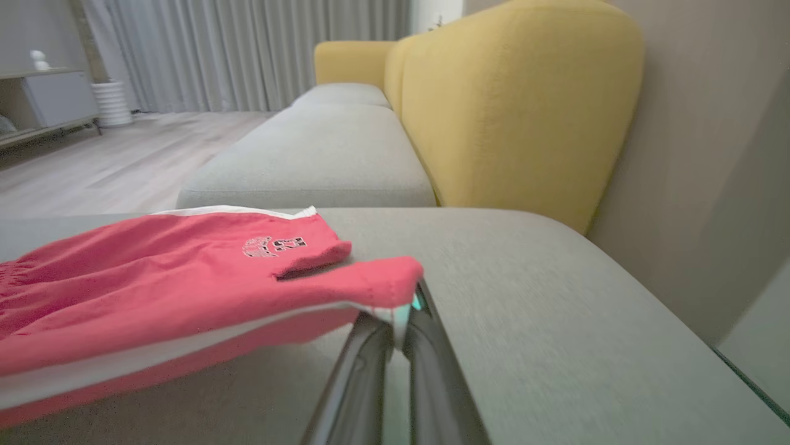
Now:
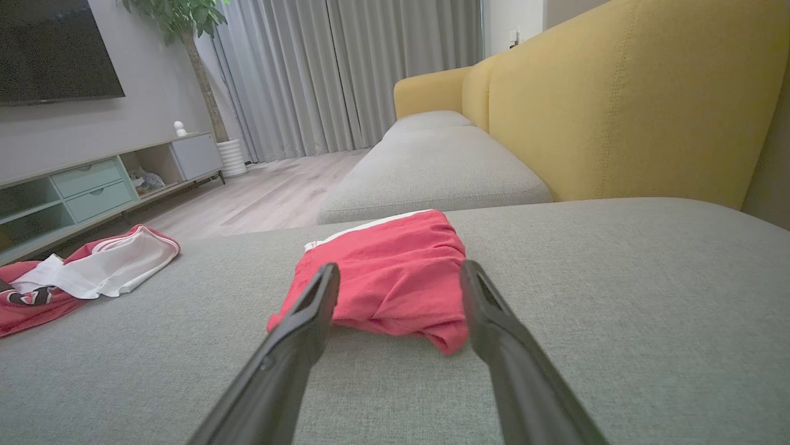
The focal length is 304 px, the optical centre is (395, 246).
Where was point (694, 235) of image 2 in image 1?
[518, 260]
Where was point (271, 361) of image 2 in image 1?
on the gripper
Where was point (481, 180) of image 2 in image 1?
[365, 172]
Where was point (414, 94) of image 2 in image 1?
[335, 61]
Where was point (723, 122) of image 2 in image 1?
[579, 144]
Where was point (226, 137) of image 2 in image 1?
[105, 77]
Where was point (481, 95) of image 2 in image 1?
[397, 75]
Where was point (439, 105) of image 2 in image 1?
[361, 77]
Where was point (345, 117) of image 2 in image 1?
[259, 73]
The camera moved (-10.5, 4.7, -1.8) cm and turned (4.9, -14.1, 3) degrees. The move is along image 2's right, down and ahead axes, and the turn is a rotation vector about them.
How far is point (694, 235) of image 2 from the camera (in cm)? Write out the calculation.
In image 1: (518, 260)
Lens distortion: too large to triangulate
Depth ~ 32.4 cm
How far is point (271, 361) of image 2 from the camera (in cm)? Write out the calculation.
In image 1: it moves with the camera, so can't triangulate
Depth ~ 6.9 cm
